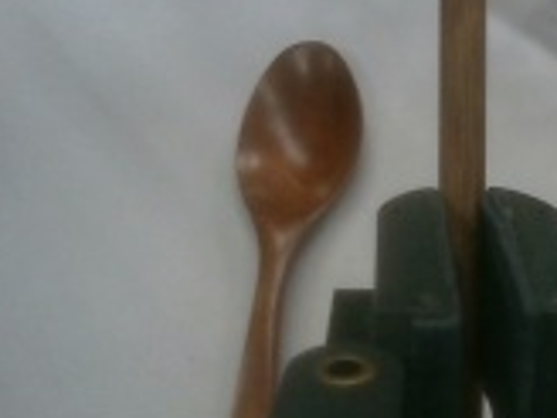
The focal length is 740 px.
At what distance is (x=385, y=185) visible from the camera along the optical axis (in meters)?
0.236

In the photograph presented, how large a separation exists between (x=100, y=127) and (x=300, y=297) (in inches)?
4.15

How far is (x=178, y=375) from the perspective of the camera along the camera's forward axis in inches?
8.81

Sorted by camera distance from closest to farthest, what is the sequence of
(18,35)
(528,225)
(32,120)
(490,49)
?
(528,225)
(490,49)
(32,120)
(18,35)

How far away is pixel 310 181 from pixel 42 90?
126 millimetres

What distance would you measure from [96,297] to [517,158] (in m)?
0.141

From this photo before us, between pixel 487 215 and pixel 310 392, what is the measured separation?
0.032 m

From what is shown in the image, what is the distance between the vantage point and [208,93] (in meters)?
0.275

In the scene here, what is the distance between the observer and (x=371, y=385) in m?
0.064

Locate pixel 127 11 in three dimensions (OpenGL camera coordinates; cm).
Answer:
(-5.9, 7.9, -30.6)

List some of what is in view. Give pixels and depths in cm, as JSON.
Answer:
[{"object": "wooden chopstick", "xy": [460, 8], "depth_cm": 8.5}]

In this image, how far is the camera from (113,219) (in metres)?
0.258

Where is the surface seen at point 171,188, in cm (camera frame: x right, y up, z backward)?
(-3.5, 0.7, -25.8)

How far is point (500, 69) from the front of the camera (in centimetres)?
24.6

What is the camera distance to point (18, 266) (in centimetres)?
25.8

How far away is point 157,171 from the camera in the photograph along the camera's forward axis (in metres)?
0.263

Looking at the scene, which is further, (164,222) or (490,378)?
(164,222)

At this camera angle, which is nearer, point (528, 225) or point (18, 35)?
point (528, 225)
